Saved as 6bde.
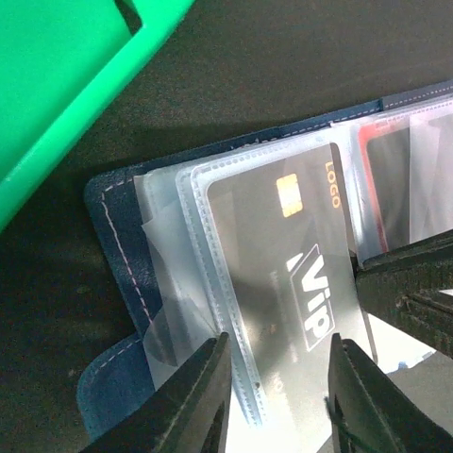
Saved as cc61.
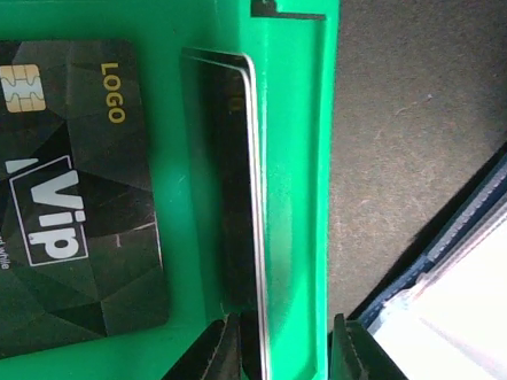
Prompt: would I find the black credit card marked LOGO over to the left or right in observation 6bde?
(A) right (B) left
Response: (A) right

